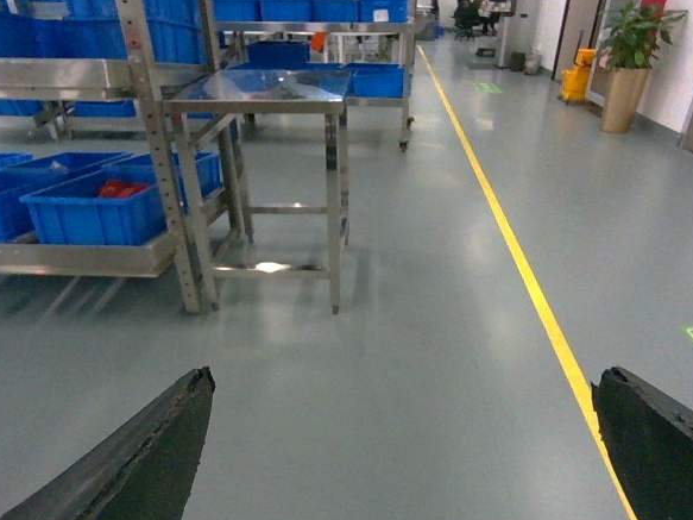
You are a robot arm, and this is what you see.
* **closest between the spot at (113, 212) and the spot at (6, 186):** the spot at (113, 212)
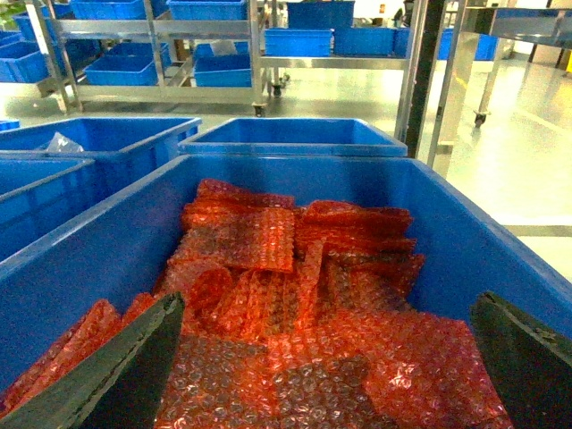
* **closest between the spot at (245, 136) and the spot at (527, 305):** the spot at (527, 305)
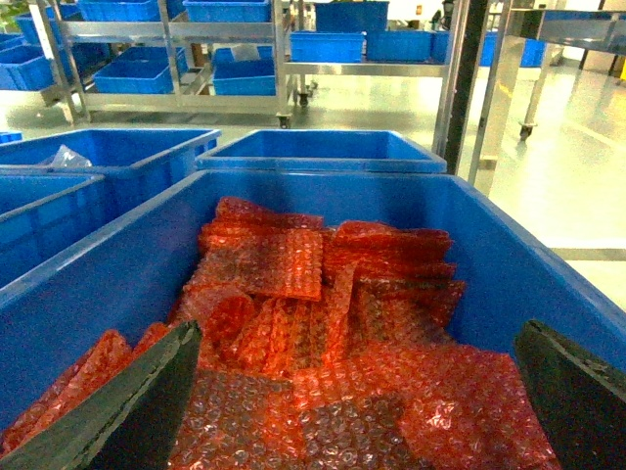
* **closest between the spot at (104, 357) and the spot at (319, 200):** the spot at (104, 357)
